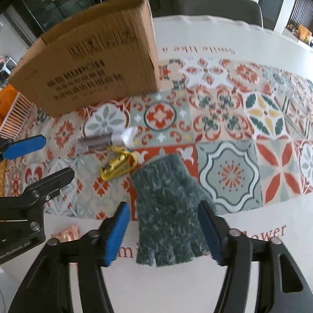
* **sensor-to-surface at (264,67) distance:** 0.227 m
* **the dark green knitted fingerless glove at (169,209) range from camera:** 0.159 m
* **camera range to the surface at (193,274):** 0.150 m
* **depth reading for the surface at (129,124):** 0.224 m
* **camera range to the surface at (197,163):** 0.192 m
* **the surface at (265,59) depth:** 0.233 m
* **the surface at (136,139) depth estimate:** 0.215 m
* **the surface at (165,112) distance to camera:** 0.220 m
